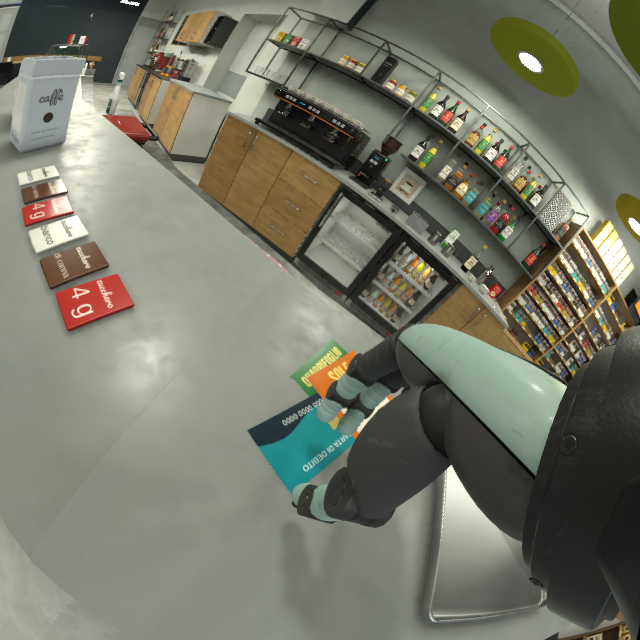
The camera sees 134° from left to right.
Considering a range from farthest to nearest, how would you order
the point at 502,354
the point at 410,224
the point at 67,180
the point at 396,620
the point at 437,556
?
the point at 410,224, the point at 67,180, the point at 437,556, the point at 396,620, the point at 502,354

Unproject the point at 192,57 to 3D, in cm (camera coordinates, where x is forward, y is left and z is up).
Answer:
(289.2, 226.9, 467.2)

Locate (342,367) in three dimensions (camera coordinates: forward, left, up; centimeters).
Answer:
(26.8, -2.2, -4.7)

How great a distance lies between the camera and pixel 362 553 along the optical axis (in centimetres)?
14.7

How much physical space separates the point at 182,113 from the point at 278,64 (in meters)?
1.254

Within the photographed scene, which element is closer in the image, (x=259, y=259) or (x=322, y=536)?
(x=322, y=536)

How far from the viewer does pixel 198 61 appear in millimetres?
2807

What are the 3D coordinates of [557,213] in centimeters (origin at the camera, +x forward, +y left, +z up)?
(161.4, -205.0, 91.9)

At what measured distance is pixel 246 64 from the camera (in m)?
2.597

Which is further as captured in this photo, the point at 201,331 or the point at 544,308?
the point at 544,308

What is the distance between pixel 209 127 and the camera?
105.28 inches

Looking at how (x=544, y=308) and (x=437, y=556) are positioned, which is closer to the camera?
(x=437, y=556)

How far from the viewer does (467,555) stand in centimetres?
17.4

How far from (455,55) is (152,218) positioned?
2940 millimetres

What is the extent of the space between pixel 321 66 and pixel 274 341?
9.950 feet

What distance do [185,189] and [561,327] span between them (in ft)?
10.475

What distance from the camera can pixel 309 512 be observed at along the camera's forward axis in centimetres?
10.2

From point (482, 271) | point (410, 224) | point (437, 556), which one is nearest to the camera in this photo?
point (437, 556)

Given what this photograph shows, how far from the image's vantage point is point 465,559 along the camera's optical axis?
0.556 feet

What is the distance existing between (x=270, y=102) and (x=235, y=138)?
751 millimetres

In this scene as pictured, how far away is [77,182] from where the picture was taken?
218 millimetres

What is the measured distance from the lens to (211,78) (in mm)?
2794
